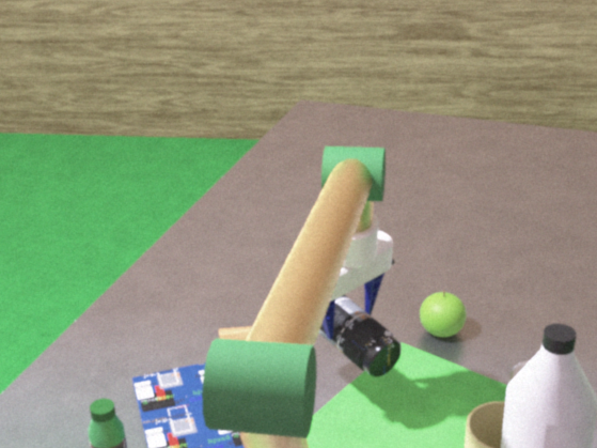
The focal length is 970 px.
Question: Check whether the distance from the camera to the jar at (363, 339) exceeds 0.7 metres.
(A) Yes (B) No
Answer: (A) Yes

Question: Which is the more faraway one, the point at (451, 391) or the point at (395, 265)?
(A) the point at (395, 265) (B) the point at (451, 391)
Answer: (A) the point at (395, 265)

Question: How far into the scene is the point at (324, 345), counting from the camera?
(A) 3.06 metres (B) 1.45 metres
Answer: (B) 1.45 metres

Question: Depth of the point at (100, 356) from the viewer?
(A) 1.00 metres (B) 2.09 metres (C) 1.45 metres (D) 3.02 metres
Answer: (C) 1.45 metres

Question: The point at (459, 322) is it farther from camera than the point at (104, 439)?
(A) No (B) Yes
Answer: (B) Yes

Question: Please tell me the depth of the point at (202, 426) as seen from the camera.
(A) 0.84 metres (B) 1.94 metres (C) 2.95 metres (D) 1.28 metres
Answer: (D) 1.28 metres

